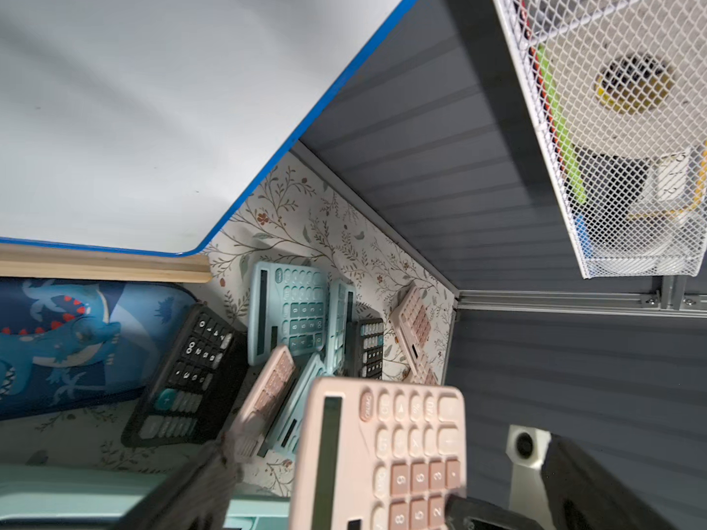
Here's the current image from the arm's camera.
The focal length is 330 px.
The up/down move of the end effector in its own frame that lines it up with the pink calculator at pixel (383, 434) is 95 mm down.
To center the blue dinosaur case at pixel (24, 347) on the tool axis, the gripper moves 270 mm to the left and 72 mm down.
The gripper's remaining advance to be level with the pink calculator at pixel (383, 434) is 82 mm.
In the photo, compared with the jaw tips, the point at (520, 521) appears lower.
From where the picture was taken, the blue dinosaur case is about 247 mm away.
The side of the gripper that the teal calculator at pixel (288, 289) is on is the left.
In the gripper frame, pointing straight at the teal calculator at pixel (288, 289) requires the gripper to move down.
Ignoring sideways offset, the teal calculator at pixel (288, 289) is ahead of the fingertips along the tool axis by 328 mm.
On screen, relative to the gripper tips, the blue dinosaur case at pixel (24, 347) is higher.
